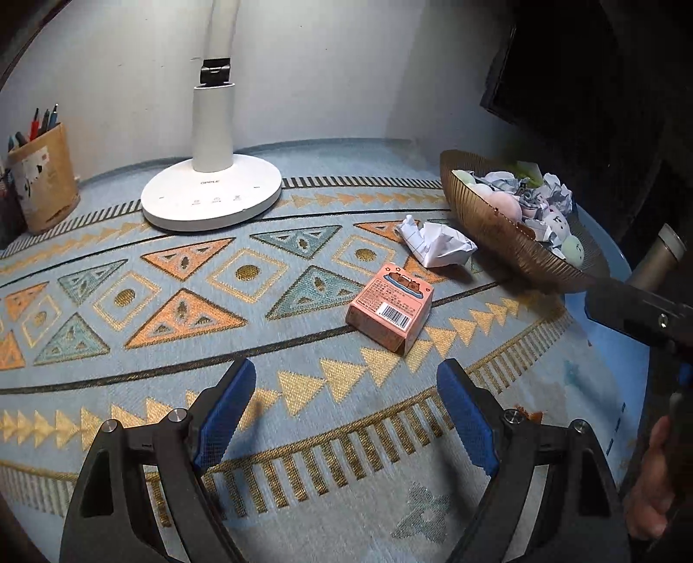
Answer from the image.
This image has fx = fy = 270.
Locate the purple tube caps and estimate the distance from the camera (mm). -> not in the image
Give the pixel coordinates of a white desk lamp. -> (212,197)
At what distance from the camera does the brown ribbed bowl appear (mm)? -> 203
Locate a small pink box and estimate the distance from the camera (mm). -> (391,313), 161mm
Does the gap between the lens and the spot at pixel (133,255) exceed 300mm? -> no
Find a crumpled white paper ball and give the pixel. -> (435,241)
